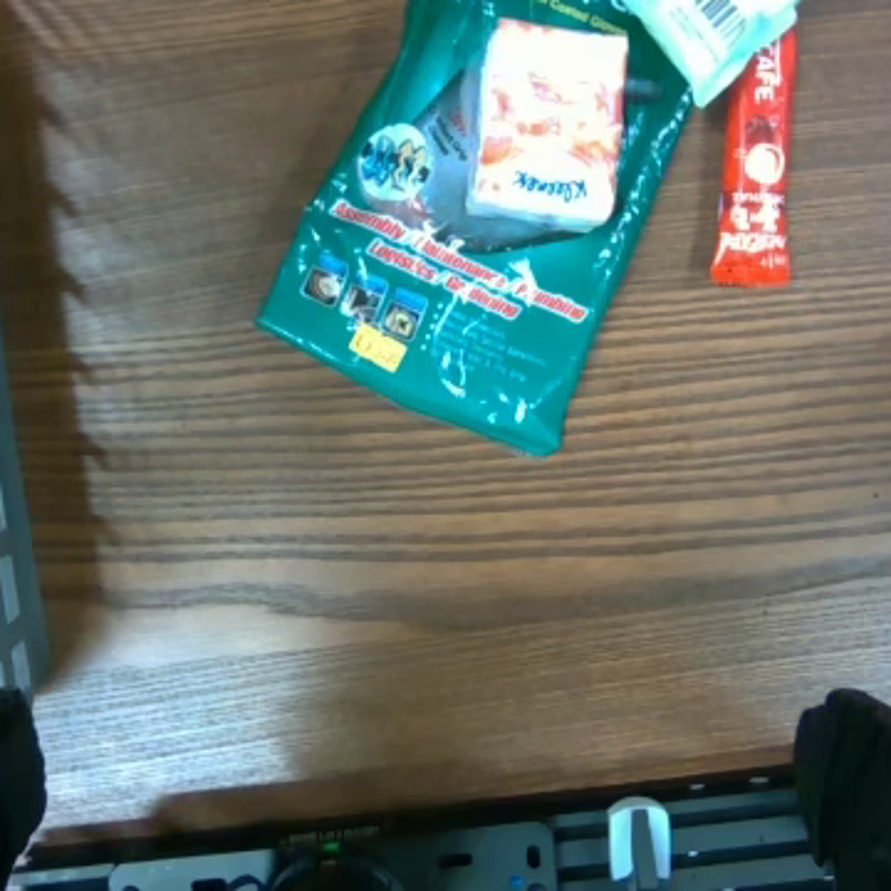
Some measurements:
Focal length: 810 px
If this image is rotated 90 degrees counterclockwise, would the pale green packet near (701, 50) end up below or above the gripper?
above
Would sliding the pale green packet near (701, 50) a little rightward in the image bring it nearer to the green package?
no
